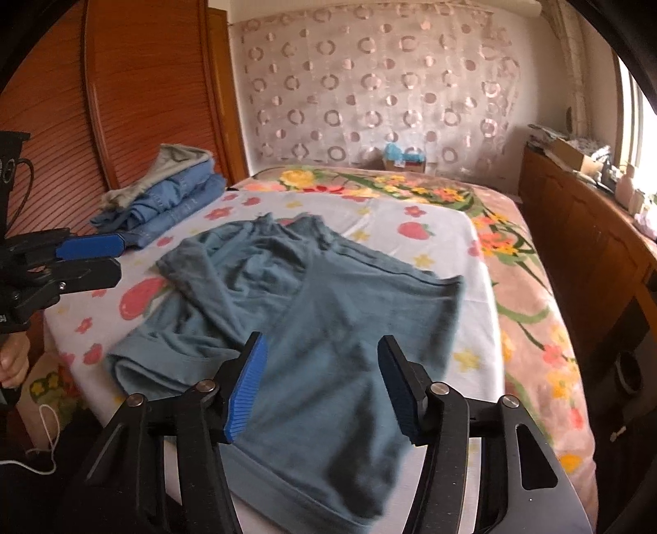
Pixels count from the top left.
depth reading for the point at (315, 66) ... 1537 mm
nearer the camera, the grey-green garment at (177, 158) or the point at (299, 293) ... the point at (299, 293)
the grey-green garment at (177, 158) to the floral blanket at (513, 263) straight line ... 983 mm
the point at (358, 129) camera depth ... 1813 mm
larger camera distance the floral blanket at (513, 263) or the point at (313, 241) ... the floral blanket at (513, 263)
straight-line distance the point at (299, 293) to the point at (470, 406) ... 199 mm
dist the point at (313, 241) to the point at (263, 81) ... 2206 mm
